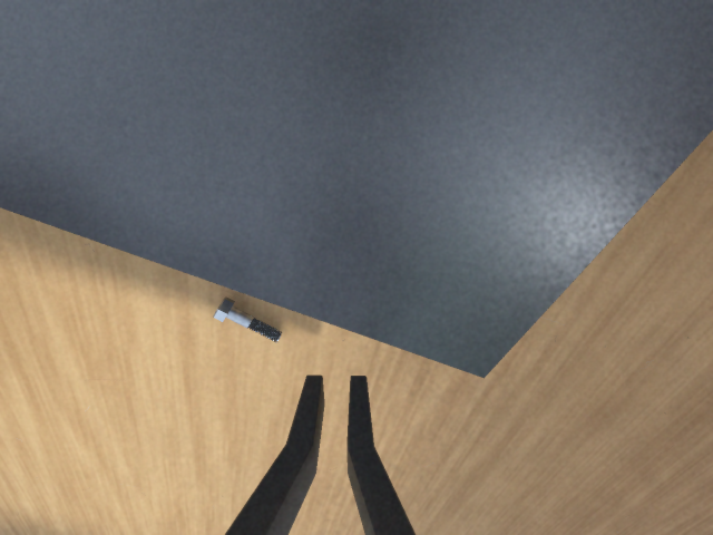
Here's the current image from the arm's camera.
Operator: Taking 200 mm as the threshold, is the spot at pixel (x=636, y=308) beyond it from the camera?
Robot: No
Operator: Depth check: is the bolt seen at (x=245, y=320) in front of the spot at pixel (x=709, y=516) from the camera's point of view?
Robot: Yes
Operator: The spot at pixel (x=709, y=516) from the bolt seen at (x=245, y=320), distance? [mm] Digits only.
Robot: 280
